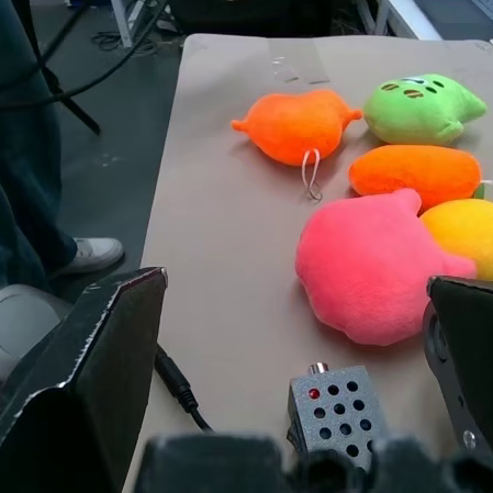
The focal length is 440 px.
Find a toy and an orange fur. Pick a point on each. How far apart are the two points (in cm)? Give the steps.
Toy: pixel (368, 257), depth: about 24.3 cm
Orange fur: pixel (444, 175), depth: about 31.3 cm
Difference in the image plane: about 9.3 cm
Depth difference = 31.3 - 24.3 = 7.0 cm
Straight-line distance = sqrt(difference in the image plane^2 + depth difference^2) = sqrt(9.3^2 + 7.0^2) = 11.6 cm
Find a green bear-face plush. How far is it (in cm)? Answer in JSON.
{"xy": [424, 109], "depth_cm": 36.0}
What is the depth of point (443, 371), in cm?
20.4
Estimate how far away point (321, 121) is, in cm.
35.5
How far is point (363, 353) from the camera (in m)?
0.258
